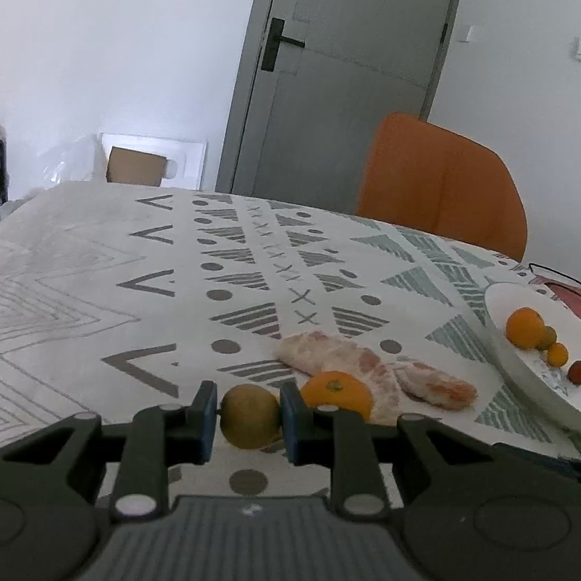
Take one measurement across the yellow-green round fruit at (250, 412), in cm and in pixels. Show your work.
True size ≈ 2.3 cm
Opposite edges: (250, 384), (250, 450)
Size in the image = 450 − 384 = 66 px
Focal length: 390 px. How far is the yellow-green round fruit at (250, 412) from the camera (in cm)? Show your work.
Distance = focal length × true size / size in the image = 390 × 2.3 / 66 = 13.6 cm
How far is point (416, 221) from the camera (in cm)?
76.6
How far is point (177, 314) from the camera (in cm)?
26.3
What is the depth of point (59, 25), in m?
1.182
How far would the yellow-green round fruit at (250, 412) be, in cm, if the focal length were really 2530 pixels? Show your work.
Distance = focal length × true size / size in the image = 2530 × 2.3 / 66 = 88.2 cm
